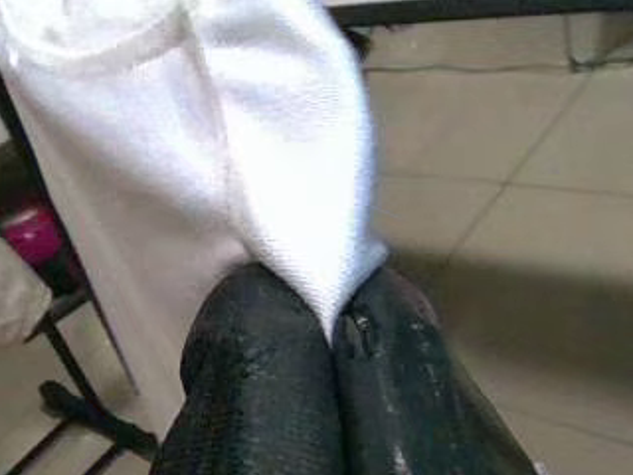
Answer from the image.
How far does the camera sit from the white shirt at [182, 97]? (in meters) Answer: 0.099 m
What depth would a depth sensor at the camera report for the point at [285, 244]? (in meters) Answer: 0.080 m
Say whether the point at [66, 34] sits closer to the lens than the point at [392, 406] does. (Y/N) Answer: N
Farther one, the point at [196, 333] or the point at [137, 187]? Answer: the point at [137, 187]
